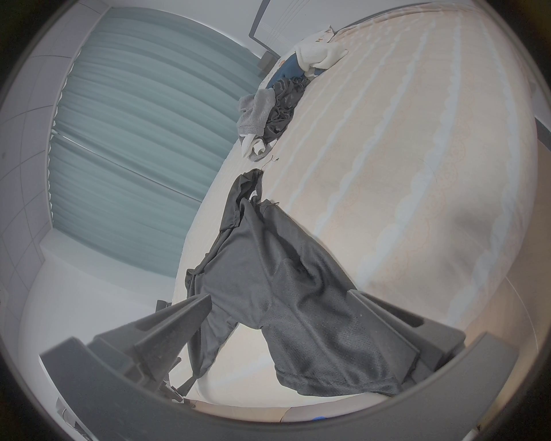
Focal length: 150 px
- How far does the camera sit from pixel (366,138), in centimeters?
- The camera is 15.6cm from pixel (366,138).
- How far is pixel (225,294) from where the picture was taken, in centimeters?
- Close to 28.9cm.
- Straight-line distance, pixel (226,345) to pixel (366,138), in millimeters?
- It's about 399mm.
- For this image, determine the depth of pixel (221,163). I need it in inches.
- Roughly 61.1in from the viewpoint.
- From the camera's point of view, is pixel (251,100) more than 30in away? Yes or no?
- No
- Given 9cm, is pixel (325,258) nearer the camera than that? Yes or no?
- No
